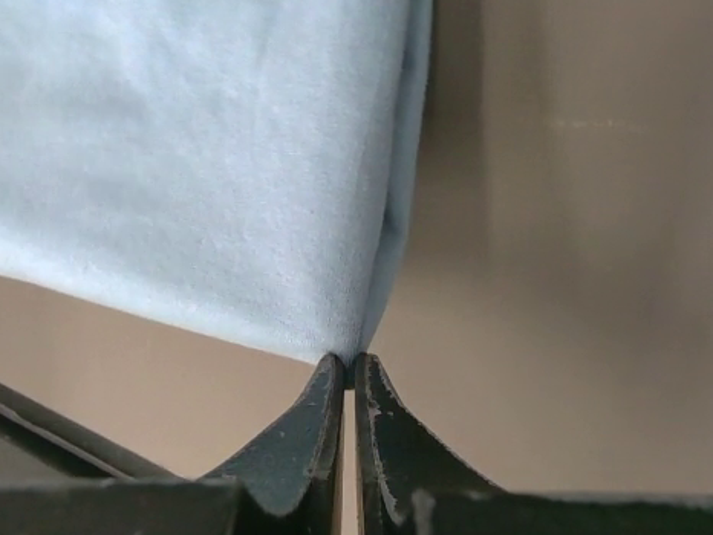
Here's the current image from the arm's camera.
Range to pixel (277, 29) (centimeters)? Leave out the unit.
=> 16.7
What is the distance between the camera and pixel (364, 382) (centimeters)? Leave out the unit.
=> 11.8
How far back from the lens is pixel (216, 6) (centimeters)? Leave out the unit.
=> 18.2
